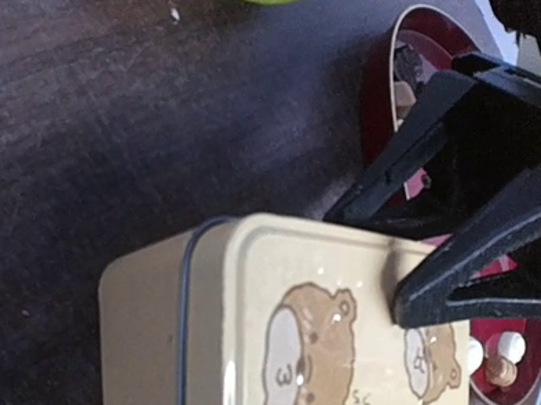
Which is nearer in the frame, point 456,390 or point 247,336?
point 247,336

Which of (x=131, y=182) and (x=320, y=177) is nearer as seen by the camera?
(x=131, y=182)

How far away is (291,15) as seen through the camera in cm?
23.7

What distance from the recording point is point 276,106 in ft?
0.683

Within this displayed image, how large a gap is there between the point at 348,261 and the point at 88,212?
8.0cm

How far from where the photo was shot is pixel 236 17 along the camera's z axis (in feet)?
0.679

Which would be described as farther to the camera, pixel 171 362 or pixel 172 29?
pixel 172 29

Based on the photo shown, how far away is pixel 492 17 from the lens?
56.7 centimetres

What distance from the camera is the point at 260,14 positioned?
220 millimetres

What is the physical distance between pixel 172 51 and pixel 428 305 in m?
0.132

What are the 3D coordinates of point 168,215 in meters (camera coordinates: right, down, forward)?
(-0.035, 0.004, 0.156)

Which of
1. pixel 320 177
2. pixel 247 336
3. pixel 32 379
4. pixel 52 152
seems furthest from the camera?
pixel 320 177

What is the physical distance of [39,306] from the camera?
0.118 m

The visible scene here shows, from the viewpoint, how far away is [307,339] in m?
0.101

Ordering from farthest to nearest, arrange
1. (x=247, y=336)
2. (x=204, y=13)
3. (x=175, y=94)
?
(x=204, y=13) > (x=175, y=94) > (x=247, y=336)

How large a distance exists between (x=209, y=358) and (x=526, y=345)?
36.9 centimetres

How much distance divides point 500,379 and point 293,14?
275 mm

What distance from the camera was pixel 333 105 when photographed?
0.789ft

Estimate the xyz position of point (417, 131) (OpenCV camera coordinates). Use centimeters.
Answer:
(5.0, -2.5, 15.1)

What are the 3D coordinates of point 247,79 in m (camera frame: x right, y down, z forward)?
(-0.010, -0.054, 0.200)

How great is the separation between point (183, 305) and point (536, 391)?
1.465 feet

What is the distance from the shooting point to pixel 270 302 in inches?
3.74

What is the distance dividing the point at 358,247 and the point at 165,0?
0.131 metres
